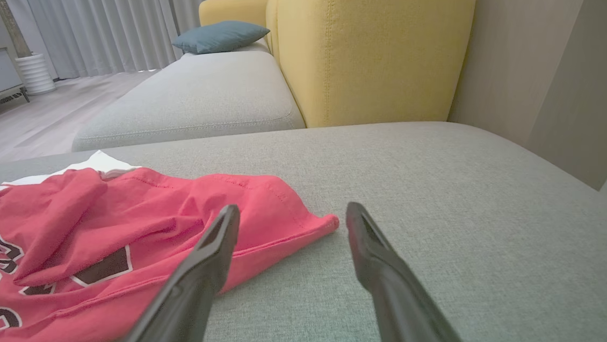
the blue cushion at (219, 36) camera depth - 1.533 m.
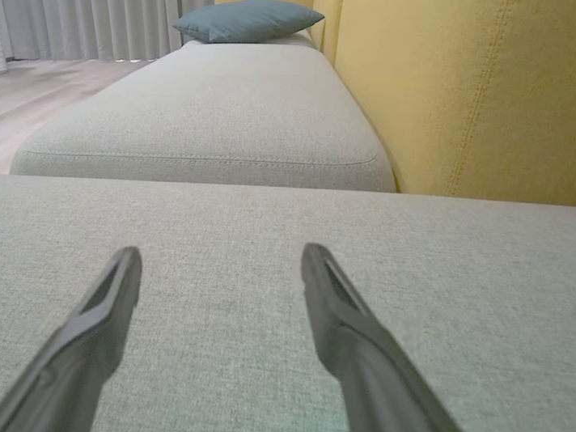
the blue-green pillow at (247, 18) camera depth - 1.498 m.
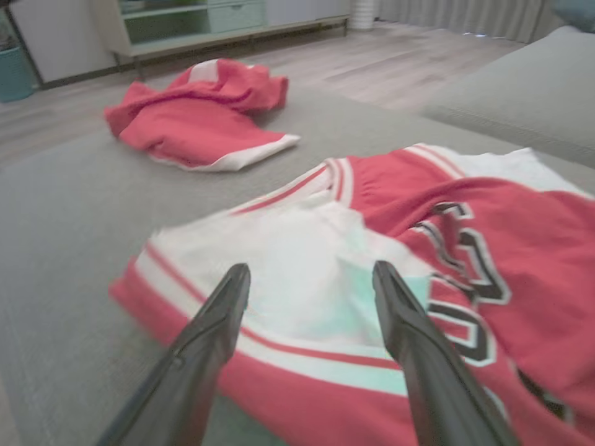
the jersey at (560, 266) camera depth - 0.138 m.
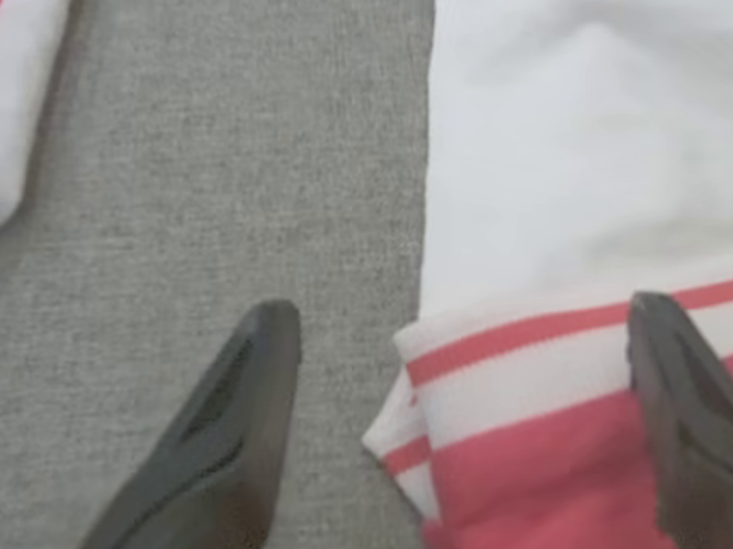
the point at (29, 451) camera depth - 0.128 m.
